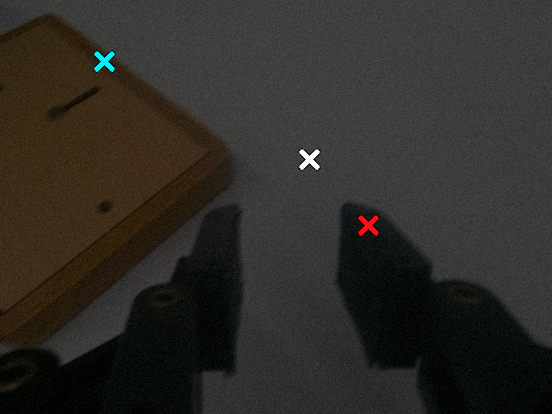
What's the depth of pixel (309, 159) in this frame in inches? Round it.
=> Around 8 inches.
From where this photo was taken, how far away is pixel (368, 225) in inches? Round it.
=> Around 4 inches.
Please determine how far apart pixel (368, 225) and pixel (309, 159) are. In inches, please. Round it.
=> Around 4 inches.
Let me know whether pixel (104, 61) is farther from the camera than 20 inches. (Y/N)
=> N.
